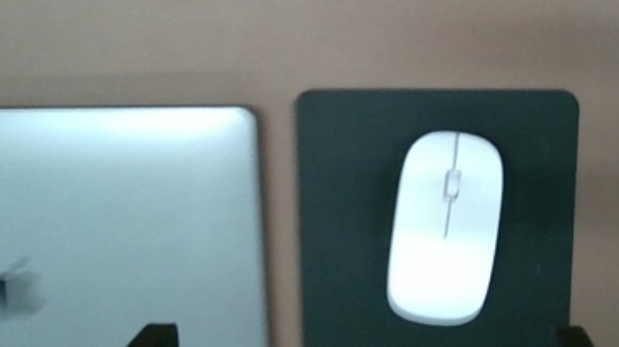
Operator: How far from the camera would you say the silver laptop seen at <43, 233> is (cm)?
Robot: The distance between the lens and the silver laptop seen at <43, 233> is 37.1 centimetres.
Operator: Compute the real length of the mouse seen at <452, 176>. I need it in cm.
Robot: The overall length of the mouse seen at <452, 176> works out to 11.4 centimetres.
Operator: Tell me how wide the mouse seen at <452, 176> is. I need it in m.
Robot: Width-wise, the mouse seen at <452, 176> comes in at 0.059 metres.
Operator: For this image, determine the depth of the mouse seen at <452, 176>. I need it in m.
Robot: Measured from the camera, the mouse seen at <452, 176> is 0.351 metres away.
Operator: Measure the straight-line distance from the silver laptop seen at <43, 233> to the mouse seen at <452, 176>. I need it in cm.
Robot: Measured in 3D, the distance from the silver laptop seen at <43, 233> to the mouse seen at <452, 176> is 24.4 centimetres.
